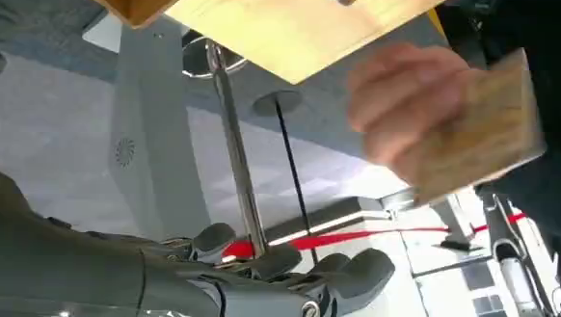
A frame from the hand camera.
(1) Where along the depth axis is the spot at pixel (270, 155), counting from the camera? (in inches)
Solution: Close to 118.9 in.
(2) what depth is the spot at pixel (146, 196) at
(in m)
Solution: 1.176 m or so.
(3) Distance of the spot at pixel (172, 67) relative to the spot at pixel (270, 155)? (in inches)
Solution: Close to 65.4 in.
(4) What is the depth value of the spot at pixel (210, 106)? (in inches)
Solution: Roughly 85.5 in from the viewpoint.
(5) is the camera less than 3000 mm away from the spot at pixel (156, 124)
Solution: yes
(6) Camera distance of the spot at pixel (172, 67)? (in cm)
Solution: That's 141.0 cm.
